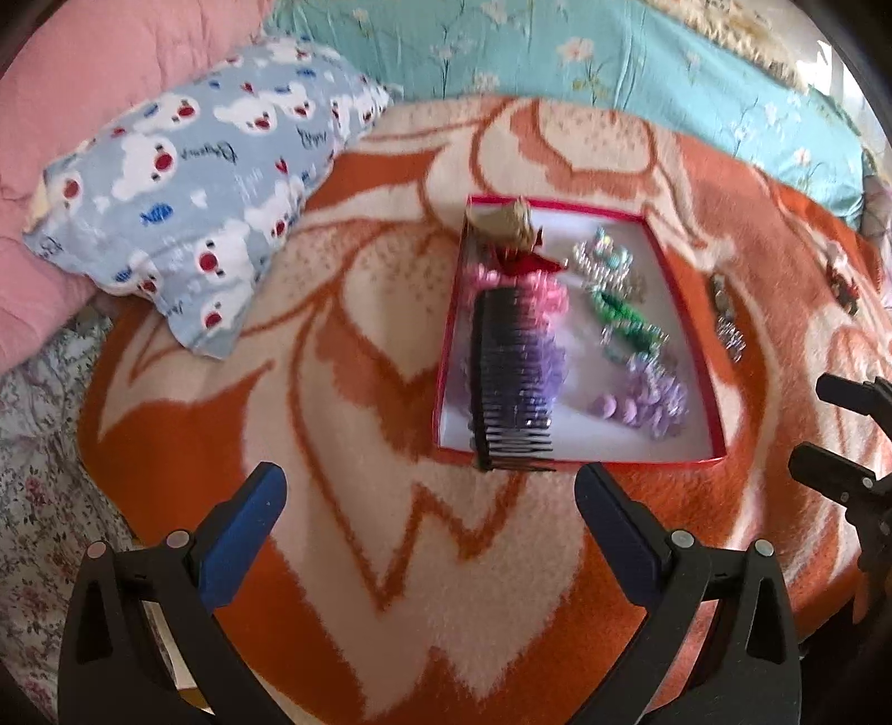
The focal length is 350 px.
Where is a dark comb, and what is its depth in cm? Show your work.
Pixel: (509, 396)
Opposite edges: (468, 378), (547, 379)
Size in pixels = √((547 - 468)² + (379 - 378)²) = 79 px
Actual size ≈ 5.1 cm
Distance = focal length × actual size / size in pixels = 350 × 5.1 / 79 = 22.6 cm
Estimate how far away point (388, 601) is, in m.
0.163
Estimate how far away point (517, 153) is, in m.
0.417
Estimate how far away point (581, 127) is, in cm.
41.7
